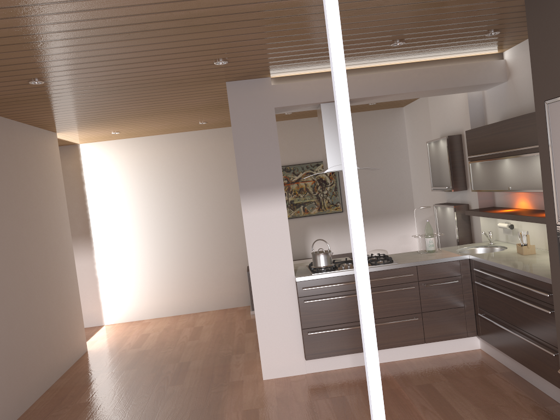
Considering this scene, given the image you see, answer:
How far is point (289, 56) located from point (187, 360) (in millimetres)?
3337

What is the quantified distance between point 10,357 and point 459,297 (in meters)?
4.01

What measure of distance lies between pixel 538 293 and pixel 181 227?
16.6 ft

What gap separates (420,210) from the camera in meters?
7.16

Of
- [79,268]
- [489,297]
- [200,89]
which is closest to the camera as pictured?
[489,297]

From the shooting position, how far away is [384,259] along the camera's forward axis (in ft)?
15.2

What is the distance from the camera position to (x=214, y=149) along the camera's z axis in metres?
7.21

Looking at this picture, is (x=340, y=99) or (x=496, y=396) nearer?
(x=340, y=99)

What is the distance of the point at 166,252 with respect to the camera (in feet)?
23.7

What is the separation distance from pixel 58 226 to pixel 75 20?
3.63 metres

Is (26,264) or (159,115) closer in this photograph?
(26,264)

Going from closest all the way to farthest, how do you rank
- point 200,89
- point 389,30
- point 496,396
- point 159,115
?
point 389,30 → point 496,396 → point 200,89 → point 159,115

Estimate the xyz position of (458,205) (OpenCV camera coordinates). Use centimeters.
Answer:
(191, -5, 520)

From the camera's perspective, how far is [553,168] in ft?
9.75

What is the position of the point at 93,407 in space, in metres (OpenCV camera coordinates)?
(-1.64, 1.73, 4.26)

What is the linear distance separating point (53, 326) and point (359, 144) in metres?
4.77

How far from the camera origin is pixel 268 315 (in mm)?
4389

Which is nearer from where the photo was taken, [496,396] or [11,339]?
[496,396]

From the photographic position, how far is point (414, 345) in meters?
4.48

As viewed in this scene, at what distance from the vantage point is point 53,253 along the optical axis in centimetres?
536

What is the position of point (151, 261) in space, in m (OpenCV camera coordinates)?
(-1.91, 0.76, 7.22)

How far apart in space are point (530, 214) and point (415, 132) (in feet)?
10.7

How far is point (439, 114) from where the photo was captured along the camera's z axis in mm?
5665
